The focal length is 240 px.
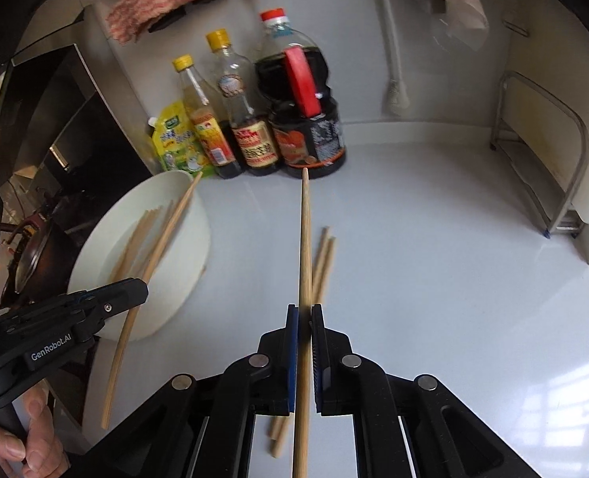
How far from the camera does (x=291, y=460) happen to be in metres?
0.144

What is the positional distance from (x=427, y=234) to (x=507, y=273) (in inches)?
4.31

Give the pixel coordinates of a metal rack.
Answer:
[546,154]

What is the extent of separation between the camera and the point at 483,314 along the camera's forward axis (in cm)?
17.7

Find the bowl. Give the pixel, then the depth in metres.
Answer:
(190, 288), 0.277 metres

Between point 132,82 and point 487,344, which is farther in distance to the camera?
point 132,82

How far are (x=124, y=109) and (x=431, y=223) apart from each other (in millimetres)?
564

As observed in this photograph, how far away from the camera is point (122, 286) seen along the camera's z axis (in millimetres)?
134

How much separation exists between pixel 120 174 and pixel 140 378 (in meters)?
0.436

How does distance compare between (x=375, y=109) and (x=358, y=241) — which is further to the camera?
(x=375, y=109)

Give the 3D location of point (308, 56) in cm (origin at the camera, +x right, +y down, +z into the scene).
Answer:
(1.5, -22.6, 23.9)

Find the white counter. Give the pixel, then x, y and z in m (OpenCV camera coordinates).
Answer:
(439,285), at (0.147, 0.044, 0.212)

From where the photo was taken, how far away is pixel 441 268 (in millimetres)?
222

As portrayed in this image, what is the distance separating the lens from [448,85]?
28.0 centimetres

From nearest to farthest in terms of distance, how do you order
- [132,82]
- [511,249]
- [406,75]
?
[511,249] → [406,75] → [132,82]

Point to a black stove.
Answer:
(52,118)

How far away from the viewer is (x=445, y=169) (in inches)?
12.29

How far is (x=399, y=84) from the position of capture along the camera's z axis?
0.297m

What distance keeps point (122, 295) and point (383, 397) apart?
0.160 metres

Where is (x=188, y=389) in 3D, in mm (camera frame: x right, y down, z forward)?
(-34, 46, 60)

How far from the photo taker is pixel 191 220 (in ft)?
0.871
